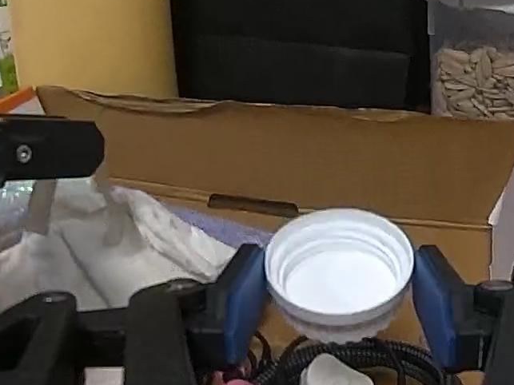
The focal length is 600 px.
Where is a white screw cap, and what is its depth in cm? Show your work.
Location: (339, 271)
Endpoints: (267, 279), (413, 270)
Span in pixels = √((413 - 267)² + (279 - 270)²) = 146 px
True span ≈ 3.0 cm
Distance = focal length · true span / span in pixels = 600 · 3.0 / 146 = 12.3 cm
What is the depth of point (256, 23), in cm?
50.9
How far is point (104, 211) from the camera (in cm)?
21.7
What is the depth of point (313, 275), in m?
0.123
